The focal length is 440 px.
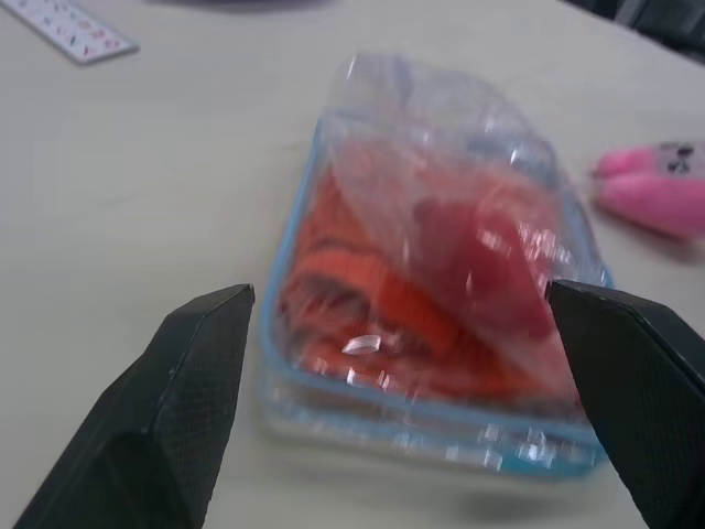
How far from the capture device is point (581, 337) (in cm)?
8.6

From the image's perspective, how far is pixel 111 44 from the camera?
398 mm

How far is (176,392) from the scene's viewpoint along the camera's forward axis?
0.061 metres

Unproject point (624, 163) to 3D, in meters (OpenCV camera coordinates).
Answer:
(0.211, -0.080, 0.334)

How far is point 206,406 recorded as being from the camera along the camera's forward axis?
0.070 metres

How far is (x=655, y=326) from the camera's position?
0.225 feet

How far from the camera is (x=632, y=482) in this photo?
0.071 metres

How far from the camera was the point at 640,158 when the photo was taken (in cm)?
33.0

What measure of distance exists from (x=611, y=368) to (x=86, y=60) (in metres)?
0.455

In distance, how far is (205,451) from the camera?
0.068 metres

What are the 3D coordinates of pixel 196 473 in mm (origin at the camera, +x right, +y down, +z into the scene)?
(-23, 31, 65)

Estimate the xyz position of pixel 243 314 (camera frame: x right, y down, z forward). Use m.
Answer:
(-0.023, 0.010, 0.094)

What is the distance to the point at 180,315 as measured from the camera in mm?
75
